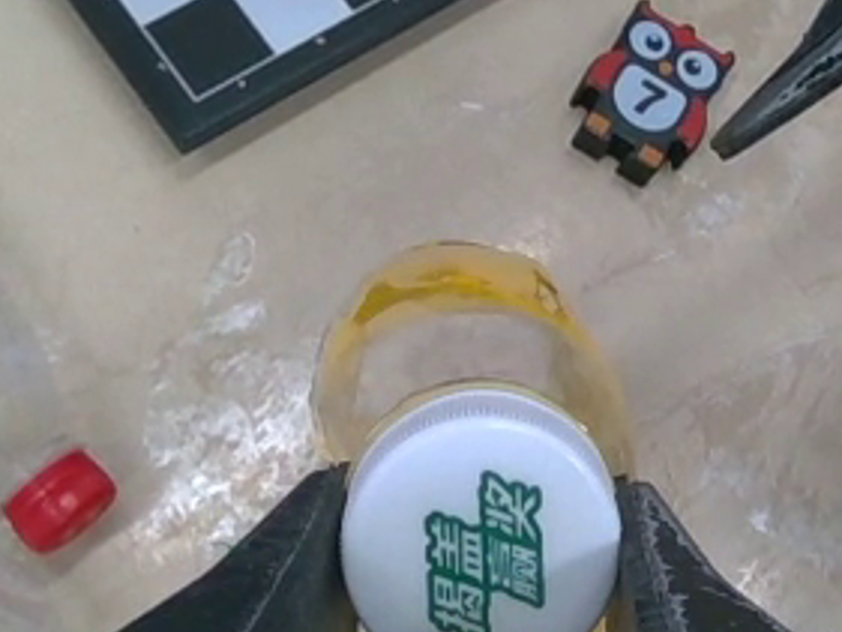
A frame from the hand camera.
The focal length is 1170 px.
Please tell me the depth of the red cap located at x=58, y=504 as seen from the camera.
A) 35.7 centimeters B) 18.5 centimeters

A) 35.7 centimeters

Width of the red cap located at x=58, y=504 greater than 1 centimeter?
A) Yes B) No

A) Yes

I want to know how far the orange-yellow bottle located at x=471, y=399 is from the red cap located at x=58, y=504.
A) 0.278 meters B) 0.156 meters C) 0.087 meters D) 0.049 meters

A) 0.278 meters

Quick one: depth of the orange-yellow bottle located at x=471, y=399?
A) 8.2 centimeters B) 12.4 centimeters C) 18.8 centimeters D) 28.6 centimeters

B) 12.4 centimeters

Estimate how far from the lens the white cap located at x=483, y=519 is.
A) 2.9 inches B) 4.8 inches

B) 4.8 inches

